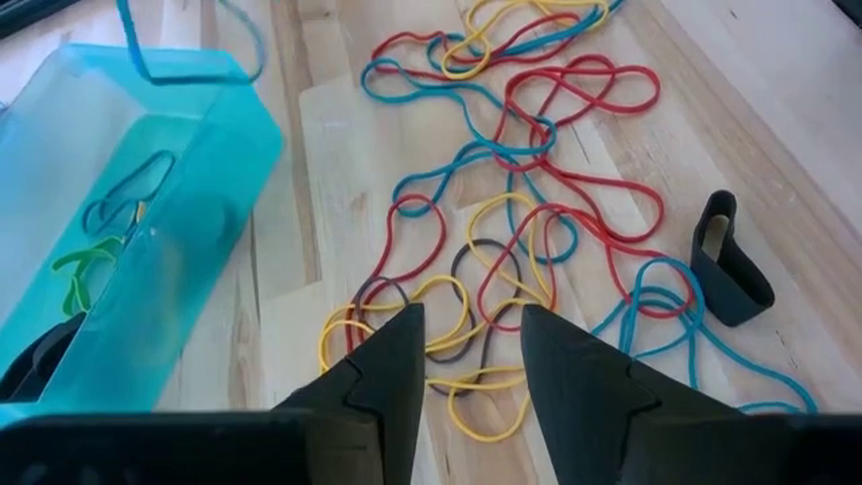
**The gripper should point straight at the mint-green bin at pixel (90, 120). How far must it move in each in-plane direction?**
0.299 metres to the left; 0.032 metres up.

